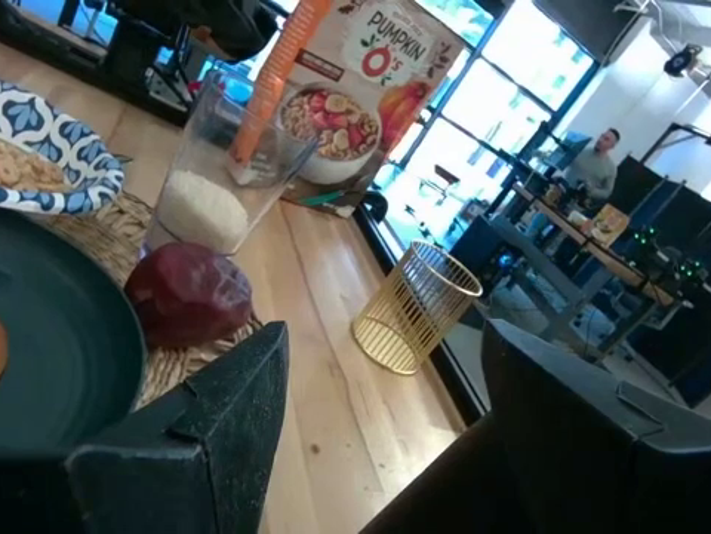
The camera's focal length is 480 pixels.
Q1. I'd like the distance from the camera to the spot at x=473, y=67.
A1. Around 4.421 metres

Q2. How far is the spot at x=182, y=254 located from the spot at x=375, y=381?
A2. Around 0.205 metres

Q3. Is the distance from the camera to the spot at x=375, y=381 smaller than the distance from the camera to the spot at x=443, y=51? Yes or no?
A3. Yes

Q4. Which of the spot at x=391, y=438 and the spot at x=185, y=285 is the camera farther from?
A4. The spot at x=391, y=438

